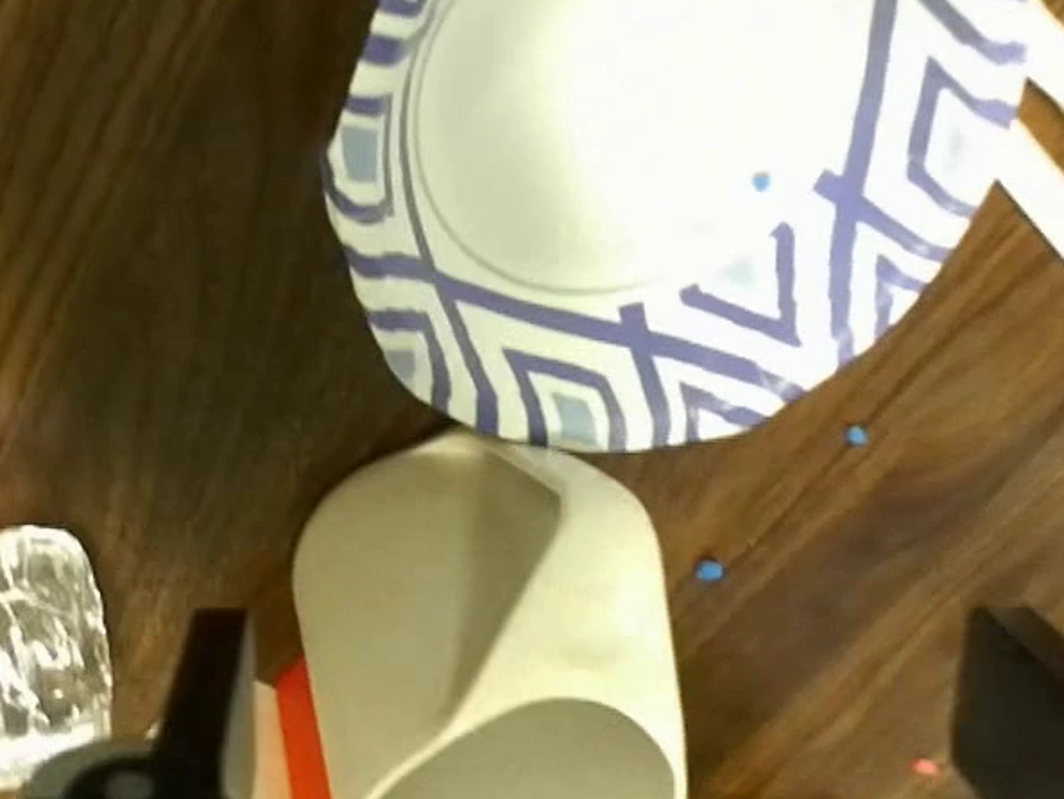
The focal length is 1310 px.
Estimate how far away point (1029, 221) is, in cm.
34.0
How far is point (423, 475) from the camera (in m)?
0.33
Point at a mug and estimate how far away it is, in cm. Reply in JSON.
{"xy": [446, 638], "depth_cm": 28.3}
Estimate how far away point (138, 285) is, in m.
0.31
